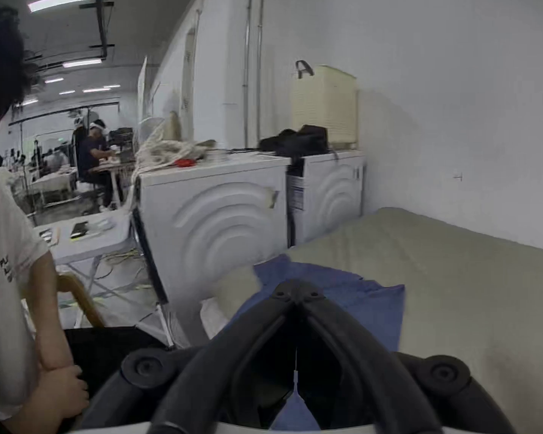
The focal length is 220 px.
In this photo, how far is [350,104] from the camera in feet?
3.807

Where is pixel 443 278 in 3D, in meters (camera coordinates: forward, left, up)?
(0.540, -0.553, -0.224)

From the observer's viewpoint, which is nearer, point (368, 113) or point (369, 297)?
point (369, 297)

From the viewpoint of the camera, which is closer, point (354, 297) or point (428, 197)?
point (354, 297)

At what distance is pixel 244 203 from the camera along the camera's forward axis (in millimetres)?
774

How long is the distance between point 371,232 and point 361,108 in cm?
89.0

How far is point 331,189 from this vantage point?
1.068 metres

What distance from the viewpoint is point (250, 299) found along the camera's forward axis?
0.580 meters

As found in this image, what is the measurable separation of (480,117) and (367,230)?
89.6 centimetres

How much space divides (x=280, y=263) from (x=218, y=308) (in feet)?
0.840

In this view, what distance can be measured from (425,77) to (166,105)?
342.3cm

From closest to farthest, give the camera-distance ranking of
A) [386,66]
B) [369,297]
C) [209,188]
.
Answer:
[369,297]
[209,188]
[386,66]

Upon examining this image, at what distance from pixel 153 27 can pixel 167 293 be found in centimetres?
617.7

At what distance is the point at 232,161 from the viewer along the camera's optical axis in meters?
0.785

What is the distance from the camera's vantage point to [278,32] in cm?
146.4

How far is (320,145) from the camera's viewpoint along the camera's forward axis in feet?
3.245

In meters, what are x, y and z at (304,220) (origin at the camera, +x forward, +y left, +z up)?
(0.996, -0.151, -0.016)

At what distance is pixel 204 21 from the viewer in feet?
5.130

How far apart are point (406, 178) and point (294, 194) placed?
750 millimetres

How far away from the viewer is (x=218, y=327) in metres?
0.549

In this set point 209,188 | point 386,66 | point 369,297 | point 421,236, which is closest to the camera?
point 369,297

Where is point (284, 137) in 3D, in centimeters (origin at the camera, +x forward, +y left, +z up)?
(100.6, -5.6, 38.7)

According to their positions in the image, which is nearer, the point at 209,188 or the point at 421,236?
the point at 209,188
